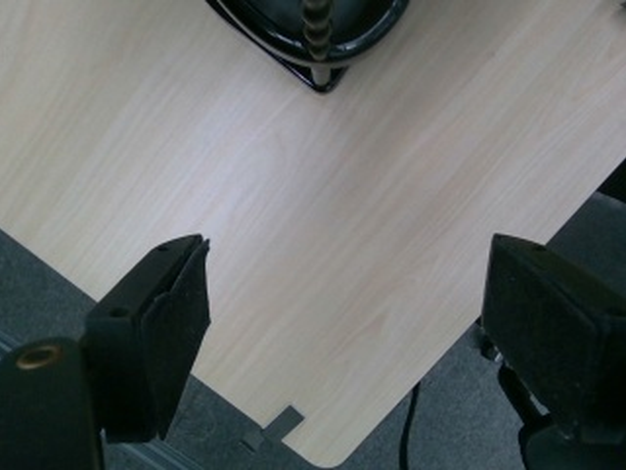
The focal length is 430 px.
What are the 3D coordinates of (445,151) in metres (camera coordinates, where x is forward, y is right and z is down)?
(0.381, 0.118, -0.074)

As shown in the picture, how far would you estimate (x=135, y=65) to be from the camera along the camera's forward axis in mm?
370

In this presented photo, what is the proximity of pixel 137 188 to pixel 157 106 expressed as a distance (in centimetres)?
7.7

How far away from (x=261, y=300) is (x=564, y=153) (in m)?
0.306

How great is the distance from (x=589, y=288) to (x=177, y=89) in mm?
371

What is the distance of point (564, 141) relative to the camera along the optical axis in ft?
1.239

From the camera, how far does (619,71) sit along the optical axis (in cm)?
36.6

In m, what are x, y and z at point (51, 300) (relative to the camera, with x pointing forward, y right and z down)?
(1.058, -0.662, 0.166)

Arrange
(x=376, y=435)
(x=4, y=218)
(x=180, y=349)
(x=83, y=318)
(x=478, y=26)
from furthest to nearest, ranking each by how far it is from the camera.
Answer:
(x=376, y=435)
(x=83, y=318)
(x=4, y=218)
(x=478, y=26)
(x=180, y=349)

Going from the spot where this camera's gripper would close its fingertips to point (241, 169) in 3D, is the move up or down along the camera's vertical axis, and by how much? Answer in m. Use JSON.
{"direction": "up", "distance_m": 0.067}

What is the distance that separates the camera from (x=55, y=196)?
0.390m

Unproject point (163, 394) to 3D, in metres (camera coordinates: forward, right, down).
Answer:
(0.074, -0.026, 0.028)

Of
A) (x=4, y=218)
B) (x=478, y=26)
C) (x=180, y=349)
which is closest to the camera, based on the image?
(x=180, y=349)

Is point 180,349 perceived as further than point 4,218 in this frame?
No

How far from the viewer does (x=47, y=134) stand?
14.98 inches

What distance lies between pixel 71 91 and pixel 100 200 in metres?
0.100

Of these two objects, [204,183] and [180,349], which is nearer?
[180,349]

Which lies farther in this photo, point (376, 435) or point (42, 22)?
point (376, 435)

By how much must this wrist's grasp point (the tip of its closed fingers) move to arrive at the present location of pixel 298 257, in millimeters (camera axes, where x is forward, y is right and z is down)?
(286, -22, 14)

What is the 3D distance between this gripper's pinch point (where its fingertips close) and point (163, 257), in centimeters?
4.7

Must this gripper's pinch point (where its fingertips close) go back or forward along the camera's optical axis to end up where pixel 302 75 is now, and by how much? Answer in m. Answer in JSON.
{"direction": "forward", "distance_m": 0.247}

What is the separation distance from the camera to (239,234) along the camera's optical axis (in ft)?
1.299

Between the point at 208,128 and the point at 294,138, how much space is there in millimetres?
78

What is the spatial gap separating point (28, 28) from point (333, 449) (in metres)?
0.489

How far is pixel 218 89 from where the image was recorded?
1.223 ft

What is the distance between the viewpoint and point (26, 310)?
3.483 feet

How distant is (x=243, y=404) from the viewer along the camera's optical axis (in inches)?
16.84
